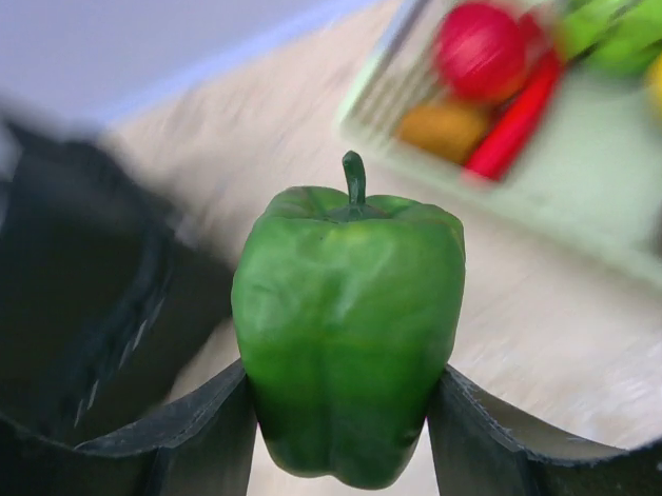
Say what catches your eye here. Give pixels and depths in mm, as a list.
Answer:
- green pepper (349, 322): 99 mm

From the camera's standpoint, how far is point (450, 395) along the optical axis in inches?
4.30

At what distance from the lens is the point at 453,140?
31.8 cm

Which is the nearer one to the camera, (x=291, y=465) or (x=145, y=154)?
(x=291, y=465)

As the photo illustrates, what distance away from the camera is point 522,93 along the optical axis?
319 millimetres

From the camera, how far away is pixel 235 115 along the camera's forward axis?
0.50 metres

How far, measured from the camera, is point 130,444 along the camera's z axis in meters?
0.07

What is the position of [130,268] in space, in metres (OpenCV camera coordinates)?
(-0.130, 0.013, 0.303)

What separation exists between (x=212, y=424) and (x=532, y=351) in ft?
0.86

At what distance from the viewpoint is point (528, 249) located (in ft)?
1.04

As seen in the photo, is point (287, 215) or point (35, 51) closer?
point (287, 215)

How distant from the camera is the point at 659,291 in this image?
0.890ft

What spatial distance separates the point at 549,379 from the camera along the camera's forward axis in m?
0.29

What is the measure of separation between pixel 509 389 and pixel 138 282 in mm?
256

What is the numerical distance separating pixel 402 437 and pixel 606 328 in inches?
8.88

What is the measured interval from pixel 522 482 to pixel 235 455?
6.7 cm

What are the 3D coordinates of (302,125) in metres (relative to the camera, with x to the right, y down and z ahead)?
(-0.028, -0.119, 0.449)

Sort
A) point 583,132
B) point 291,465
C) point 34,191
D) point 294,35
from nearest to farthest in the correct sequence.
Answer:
1. point 291,465
2. point 34,191
3. point 583,132
4. point 294,35
